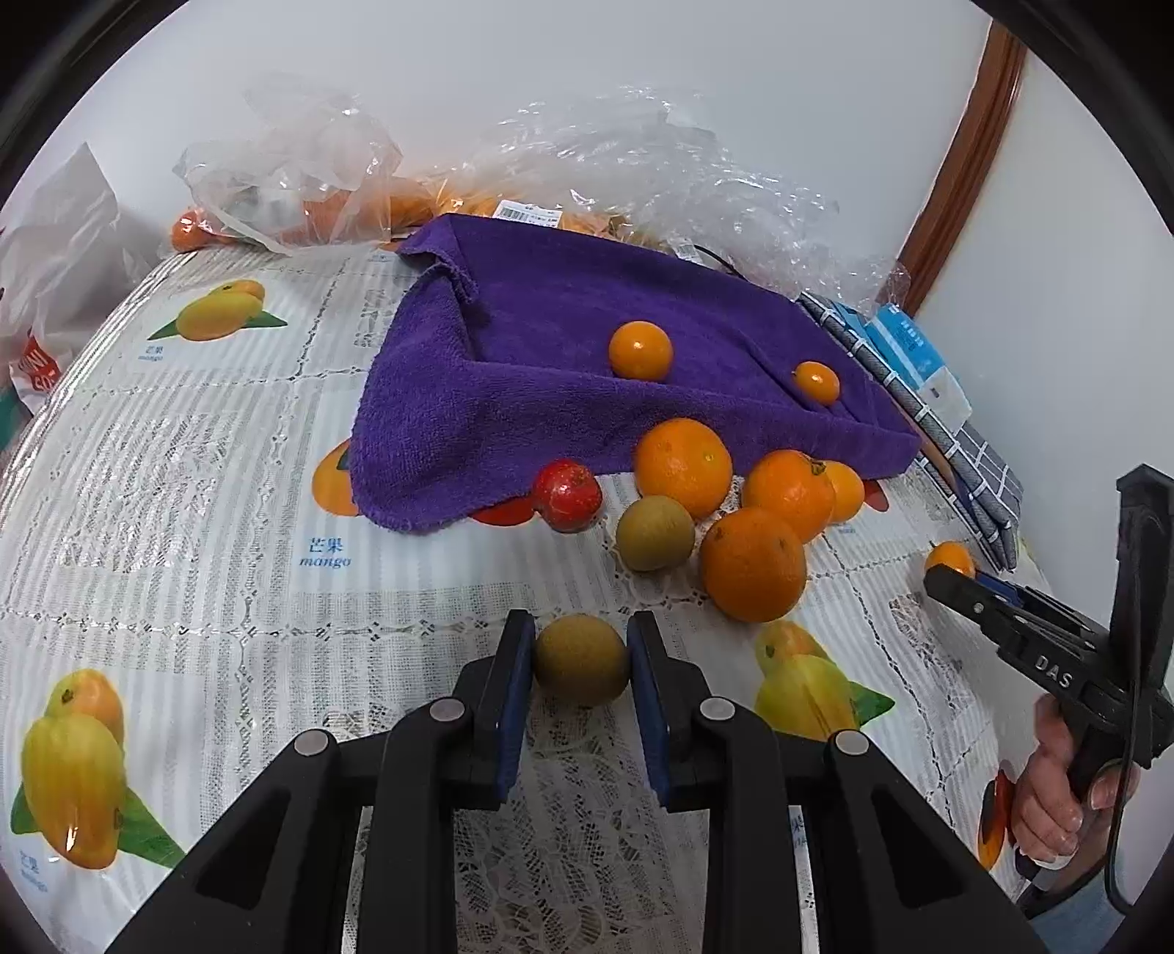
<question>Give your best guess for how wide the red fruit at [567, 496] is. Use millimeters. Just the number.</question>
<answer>24</answer>
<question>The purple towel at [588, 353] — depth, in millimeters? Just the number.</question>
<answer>234</answer>
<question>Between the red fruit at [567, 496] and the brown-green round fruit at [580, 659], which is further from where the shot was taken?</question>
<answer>red fruit</answer>
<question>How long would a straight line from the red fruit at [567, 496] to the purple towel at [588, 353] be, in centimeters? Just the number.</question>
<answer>11.8</answer>
